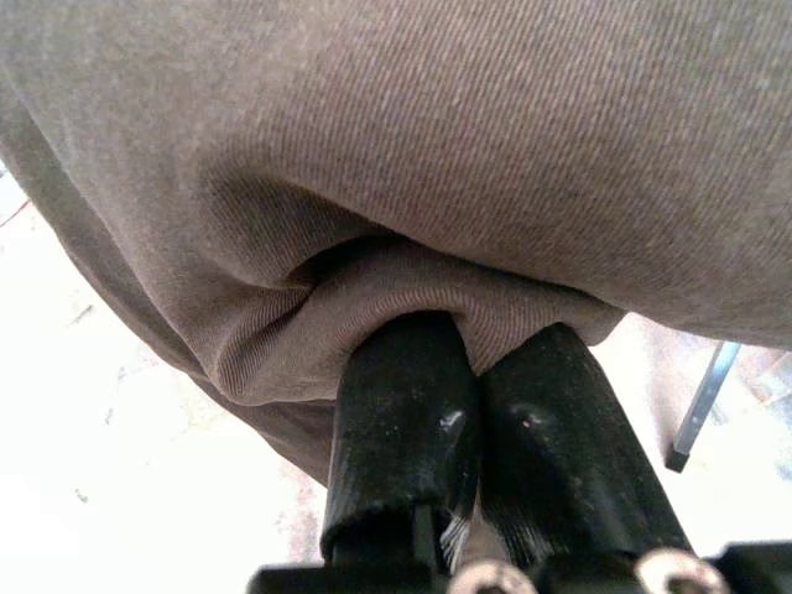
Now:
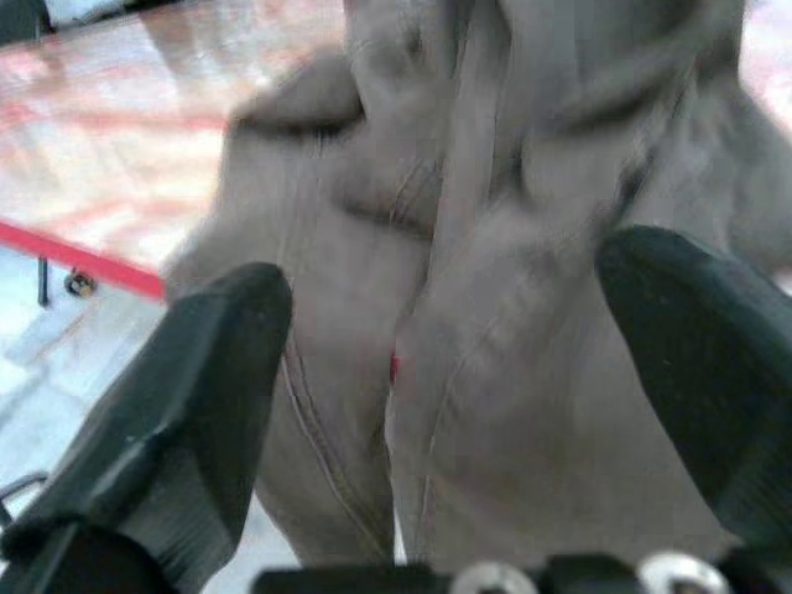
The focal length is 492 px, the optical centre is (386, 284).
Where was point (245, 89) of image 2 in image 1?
out of view
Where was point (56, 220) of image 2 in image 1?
out of view
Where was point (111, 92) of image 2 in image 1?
out of view
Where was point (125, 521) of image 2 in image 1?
on the gripper
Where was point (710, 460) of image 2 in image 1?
on the gripper
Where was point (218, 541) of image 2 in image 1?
on the gripper
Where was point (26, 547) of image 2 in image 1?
on the gripper
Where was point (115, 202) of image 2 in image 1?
out of view
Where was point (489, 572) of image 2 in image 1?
on the gripper
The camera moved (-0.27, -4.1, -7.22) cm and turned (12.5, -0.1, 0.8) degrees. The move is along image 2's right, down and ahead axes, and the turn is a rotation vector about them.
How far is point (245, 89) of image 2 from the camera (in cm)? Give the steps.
Same point in image 1: out of view, so can't triangulate
Depth ~ 38.9 cm
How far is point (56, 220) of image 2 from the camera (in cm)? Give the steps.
Same point in image 1: out of view, so can't triangulate
Depth ~ 23.4 cm
